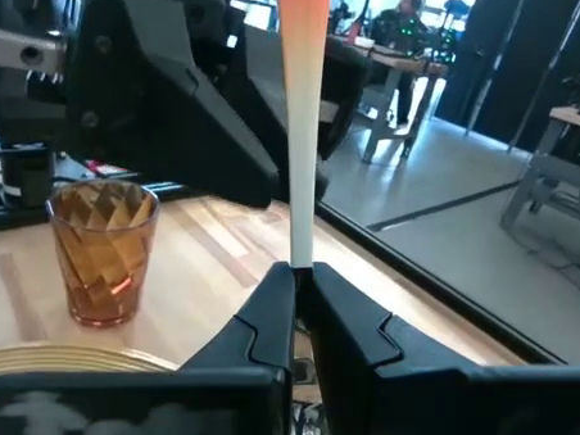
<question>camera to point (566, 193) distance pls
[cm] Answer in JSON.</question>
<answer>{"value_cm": 286.0}</answer>
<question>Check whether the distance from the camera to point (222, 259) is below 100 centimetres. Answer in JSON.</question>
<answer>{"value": true}</answer>
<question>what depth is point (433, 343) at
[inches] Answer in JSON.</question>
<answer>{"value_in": 2.7}</answer>
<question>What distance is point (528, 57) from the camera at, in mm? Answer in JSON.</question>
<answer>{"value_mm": 3888}</answer>
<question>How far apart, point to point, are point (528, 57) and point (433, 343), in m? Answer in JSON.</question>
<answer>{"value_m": 4.627}</answer>
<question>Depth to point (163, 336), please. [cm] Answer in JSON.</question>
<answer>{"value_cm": 37.5}</answer>
